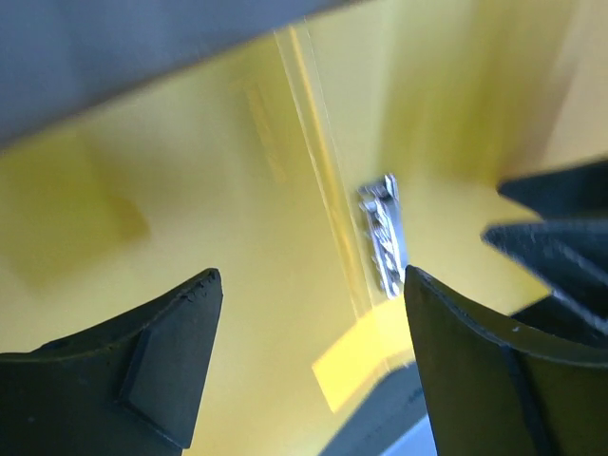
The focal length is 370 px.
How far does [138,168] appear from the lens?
0.537ft

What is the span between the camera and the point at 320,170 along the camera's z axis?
224 mm

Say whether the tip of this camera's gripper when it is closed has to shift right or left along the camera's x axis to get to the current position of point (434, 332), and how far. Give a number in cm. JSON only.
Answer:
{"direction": "right", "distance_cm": 3.7}

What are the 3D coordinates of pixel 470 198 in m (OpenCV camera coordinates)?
(0.147, -0.028, 0.336)

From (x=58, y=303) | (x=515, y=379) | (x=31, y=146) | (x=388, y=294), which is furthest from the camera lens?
(x=388, y=294)

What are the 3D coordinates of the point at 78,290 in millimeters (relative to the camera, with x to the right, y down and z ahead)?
(-105, 28, 168)

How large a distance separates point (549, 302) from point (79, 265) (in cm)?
52.1

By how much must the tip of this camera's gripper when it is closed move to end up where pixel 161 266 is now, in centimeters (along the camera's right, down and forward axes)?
(-7.6, 0.0, 3.7)

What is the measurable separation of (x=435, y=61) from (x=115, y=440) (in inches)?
10.34

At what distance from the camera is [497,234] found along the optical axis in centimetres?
22.7

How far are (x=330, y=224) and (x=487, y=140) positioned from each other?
0.571 feet

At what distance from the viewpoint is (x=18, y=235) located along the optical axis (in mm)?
146

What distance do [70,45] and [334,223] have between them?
0.547ft

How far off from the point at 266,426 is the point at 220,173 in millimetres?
205

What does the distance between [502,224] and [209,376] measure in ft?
0.671

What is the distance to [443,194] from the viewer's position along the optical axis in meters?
0.309

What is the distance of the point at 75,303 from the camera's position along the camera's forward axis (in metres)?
0.169

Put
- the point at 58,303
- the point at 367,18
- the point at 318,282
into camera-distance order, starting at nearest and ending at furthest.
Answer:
1. the point at 58,303
2. the point at 367,18
3. the point at 318,282

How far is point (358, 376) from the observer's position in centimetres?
33.6

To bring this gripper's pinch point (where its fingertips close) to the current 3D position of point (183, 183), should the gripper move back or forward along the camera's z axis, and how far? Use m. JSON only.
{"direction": "forward", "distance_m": 0.029}

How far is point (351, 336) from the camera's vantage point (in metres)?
0.306

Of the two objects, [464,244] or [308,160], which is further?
[464,244]

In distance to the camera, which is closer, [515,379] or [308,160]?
[515,379]

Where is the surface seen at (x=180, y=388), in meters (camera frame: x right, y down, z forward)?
(-0.036, 0.045, 0.104)

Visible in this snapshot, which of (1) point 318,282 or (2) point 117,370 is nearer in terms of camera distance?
(2) point 117,370

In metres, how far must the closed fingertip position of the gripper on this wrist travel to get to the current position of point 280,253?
0.082

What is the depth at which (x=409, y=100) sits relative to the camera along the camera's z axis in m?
0.246
